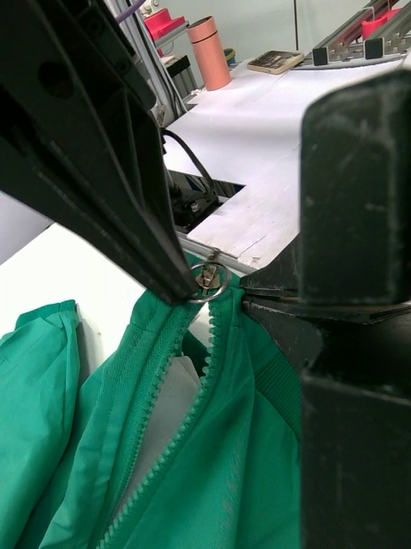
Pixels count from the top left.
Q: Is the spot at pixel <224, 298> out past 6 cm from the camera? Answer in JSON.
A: {"estimate": true}
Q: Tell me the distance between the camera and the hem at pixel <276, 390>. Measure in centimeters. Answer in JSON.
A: {"estimate_cm": 17.8}
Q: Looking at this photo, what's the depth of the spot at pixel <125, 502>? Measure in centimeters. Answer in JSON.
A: {"estimate_cm": 16.7}
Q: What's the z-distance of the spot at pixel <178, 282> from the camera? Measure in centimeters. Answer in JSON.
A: {"estimate_cm": 12.2}
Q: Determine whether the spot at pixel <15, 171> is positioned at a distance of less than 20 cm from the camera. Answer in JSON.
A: {"estimate": true}
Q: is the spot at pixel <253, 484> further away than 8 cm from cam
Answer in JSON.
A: {"estimate": true}
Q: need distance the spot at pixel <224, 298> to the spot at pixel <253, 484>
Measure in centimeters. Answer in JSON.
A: {"estimate_cm": 9.8}
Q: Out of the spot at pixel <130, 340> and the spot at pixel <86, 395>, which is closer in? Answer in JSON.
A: {"estimate": "spot at pixel <130, 340>"}
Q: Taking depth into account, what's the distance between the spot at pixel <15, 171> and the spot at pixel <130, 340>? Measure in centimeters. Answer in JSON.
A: {"estimate_cm": 7.3}
